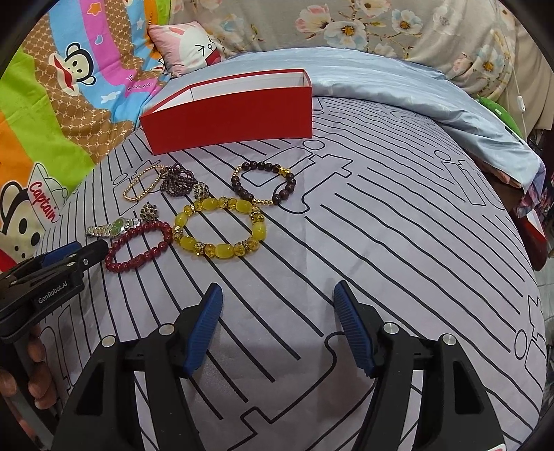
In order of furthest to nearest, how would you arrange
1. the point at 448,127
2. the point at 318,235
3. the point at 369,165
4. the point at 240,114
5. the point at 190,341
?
the point at 448,127 → the point at 240,114 → the point at 369,165 → the point at 318,235 → the point at 190,341

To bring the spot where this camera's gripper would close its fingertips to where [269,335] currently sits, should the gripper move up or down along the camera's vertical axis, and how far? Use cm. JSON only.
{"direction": "down", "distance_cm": 2.1}

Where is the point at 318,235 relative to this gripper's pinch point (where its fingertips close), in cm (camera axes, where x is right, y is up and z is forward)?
(2.8, 3.5, 2.3)

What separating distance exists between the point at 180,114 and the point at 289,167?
0.155 m

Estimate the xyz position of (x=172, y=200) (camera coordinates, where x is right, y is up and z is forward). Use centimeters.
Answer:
(-10.5, 3.3, 19.4)

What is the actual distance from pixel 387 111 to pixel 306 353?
1.292ft

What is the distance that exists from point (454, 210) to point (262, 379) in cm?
20.8

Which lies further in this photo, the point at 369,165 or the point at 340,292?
the point at 369,165

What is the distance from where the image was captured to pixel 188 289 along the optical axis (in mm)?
134

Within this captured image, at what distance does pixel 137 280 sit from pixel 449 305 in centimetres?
22.9

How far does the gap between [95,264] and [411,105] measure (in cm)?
56.0

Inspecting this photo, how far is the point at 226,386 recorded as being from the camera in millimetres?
93

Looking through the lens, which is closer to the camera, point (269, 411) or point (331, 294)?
point (269, 411)

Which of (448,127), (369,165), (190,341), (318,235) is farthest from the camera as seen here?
(448,127)

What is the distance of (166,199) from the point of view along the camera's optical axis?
0.197m

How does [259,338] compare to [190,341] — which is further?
[259,338]

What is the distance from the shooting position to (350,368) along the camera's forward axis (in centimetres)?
9.4

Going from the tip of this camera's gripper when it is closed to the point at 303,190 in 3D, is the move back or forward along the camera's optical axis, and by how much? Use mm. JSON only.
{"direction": "forward", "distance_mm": 54}

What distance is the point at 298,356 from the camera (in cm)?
10.2

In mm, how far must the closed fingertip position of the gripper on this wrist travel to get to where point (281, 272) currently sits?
14

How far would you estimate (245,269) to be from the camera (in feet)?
0.462

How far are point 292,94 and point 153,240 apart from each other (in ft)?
0.667

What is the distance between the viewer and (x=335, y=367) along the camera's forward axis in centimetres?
9.6

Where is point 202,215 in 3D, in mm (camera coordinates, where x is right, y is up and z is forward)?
(-65, 15, 176)

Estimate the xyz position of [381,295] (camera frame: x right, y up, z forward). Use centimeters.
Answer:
(6.4, -3.8, 11.8)

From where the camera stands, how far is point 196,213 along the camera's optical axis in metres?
0.180

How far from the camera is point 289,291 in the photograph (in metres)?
0.127
